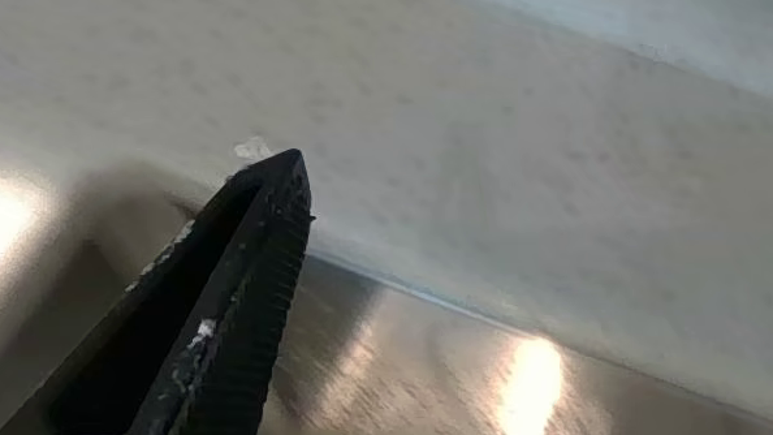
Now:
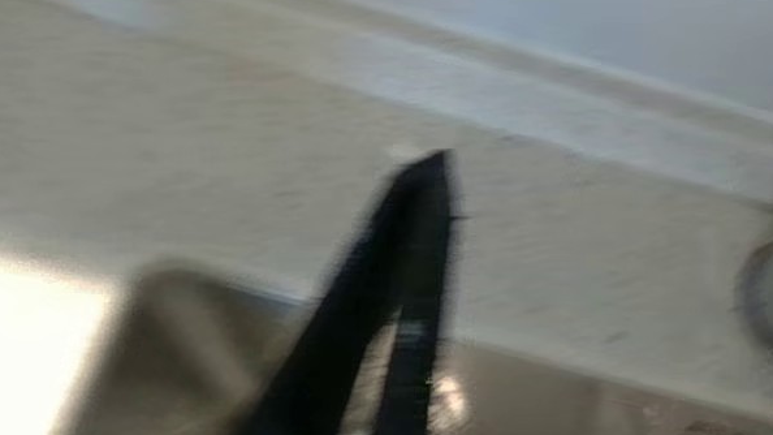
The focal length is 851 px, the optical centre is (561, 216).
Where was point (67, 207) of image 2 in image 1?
[14, 88]
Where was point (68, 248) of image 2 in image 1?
[1, 139]
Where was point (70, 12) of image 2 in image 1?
out of view
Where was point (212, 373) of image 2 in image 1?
hidden
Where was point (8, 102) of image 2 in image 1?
out of view
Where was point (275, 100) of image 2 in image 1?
out of view
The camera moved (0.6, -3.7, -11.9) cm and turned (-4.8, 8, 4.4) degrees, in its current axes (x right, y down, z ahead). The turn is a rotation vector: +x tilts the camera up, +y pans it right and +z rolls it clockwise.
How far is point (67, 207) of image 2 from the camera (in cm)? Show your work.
In image 1: (14, 88)
Lens distortion: small
With the camera's turn undone = (14, 88) rotated by (4.8, -8, -4.4) degrees = (-195, 48)
Shift in x = -195 - 67 = -262 px
Pixels from centre = -195 - 561 = -756 px
Depth = (focal length * move right - pixels from centre * move ahead) / shift = (851 * 0.6 - (-756) * (-11.9)) / (-262) = (510.6 - 8996.4) / (-262) = -8485.8 / (-262) = 32.4 cm
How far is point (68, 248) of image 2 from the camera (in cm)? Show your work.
In image 1: (1, 139)
Lens distortion: small
With the camera's turn undone = (1, 139) rotated by (4.8, -8, -4.4) degrees = (-203, 107)
Shift in x = -203 - 68 = -271 px
Pixels from centre = -203 - 561 = -764 px
Depth = (focal length * move right - pixels from centre * move ahead) / shift = (851 * 0.6 - (-764) * (-11.9)) / (-271) = (510.6 - 9091.6) / (-271) = -8581 / (-271) = 31.7 cm
